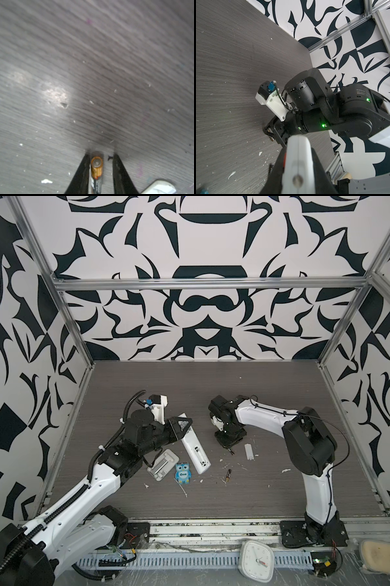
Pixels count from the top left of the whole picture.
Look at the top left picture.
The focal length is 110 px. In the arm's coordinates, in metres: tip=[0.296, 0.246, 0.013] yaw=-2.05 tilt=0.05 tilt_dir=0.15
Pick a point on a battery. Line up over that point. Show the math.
Battery: pixel (96, 166)
Going straight down, the gripper lands at: (100, 160)
Gap right in the picture ≈ -0.003 m
Gap up in the picture ≈ -0.003 m
Picture right, in the arm's axes = (cos(yaw), sin(yaw)) = (cos(-2.05), sin(-2.05)) = (-0.461, -0.887)
Picture up, in the arm's axes = (-sin(yaw), cos(yaw)) = (0.887, -0.461)
Move = gap right * picture right + gap up * picture up = -0.003 * (-0.461, -0.887) + (-0.003) * (0.887, -0.461) = (-0.001, 0.004) m
Goal = tip + move = (0.296, 0.246) + (-0.001, 0.004) = (0.295, 0.250) m
Length of the move = sqrt((-0.001)^2 + 0.004^2) = 0.004 m
Lined up before the move (within 0.02 m)? 0.004 < 0.02, so yes
